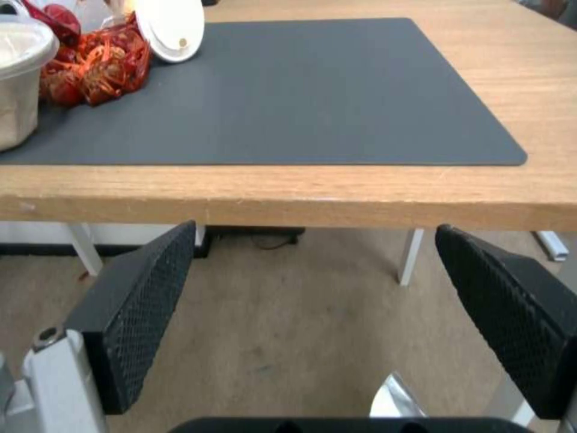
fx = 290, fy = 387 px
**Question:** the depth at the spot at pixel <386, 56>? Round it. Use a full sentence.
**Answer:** The spot at pixel <386, 56> has a depth from the camera of 41 cm.

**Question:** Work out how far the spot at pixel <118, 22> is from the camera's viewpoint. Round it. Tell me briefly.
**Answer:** The depth of the spot at pixel <118, 22> is 50 cm.

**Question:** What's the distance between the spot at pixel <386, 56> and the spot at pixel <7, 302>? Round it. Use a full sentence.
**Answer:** The real-world distance between the spot at pixel <386, 56> and the spot at pixel <7, 302> is approximately 144 cm.

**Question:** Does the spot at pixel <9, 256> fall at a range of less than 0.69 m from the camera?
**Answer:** nope

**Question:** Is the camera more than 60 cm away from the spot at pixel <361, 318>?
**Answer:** yep

